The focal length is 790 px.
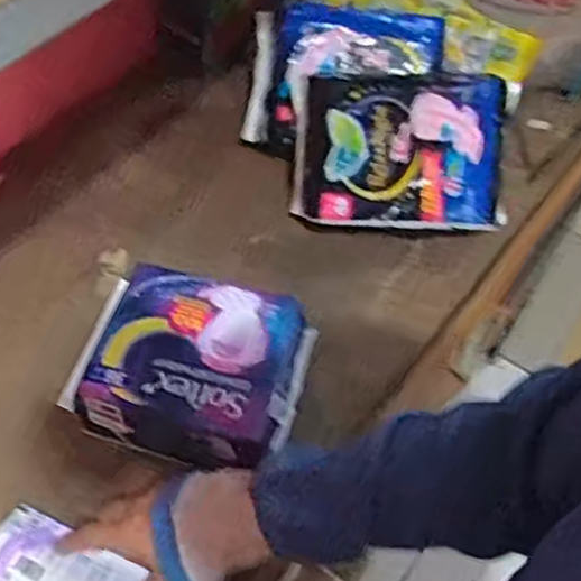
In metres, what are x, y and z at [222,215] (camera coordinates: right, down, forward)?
(-0.074, -0.081, 0.842)

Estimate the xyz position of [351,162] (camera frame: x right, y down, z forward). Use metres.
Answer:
(0.060, -0.127, 0.778)

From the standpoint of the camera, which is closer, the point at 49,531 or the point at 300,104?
the point at 49,531

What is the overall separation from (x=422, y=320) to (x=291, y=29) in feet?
1.11

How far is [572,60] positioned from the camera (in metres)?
0.97

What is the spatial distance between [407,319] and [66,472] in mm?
369

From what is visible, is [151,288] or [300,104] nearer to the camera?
[151,288]

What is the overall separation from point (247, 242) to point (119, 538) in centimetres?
36.1

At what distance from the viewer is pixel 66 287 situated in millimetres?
773

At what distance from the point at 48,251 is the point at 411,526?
1.505 feet

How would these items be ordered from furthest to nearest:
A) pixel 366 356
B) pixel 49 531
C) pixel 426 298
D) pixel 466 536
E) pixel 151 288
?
pixel 426 298
pixel 366 356
pixel 151 288
pixel 49 531
pixel 466 536

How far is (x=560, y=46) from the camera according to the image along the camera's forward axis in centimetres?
93.9

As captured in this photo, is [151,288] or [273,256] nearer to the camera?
[151,288]

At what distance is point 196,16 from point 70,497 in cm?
54.6

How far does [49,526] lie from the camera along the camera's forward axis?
0.62m

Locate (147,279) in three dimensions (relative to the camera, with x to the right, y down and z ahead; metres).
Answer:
(-0.127, -0.010, 0.690)

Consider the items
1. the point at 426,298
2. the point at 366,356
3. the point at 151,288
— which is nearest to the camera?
the point at 151,288

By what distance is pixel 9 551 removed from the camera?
0.60 m

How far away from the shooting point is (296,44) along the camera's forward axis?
2.749ft

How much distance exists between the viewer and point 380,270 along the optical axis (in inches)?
32.20

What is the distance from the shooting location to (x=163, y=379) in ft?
2.08

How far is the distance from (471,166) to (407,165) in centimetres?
6.3

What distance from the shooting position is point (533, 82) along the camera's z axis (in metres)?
0.99
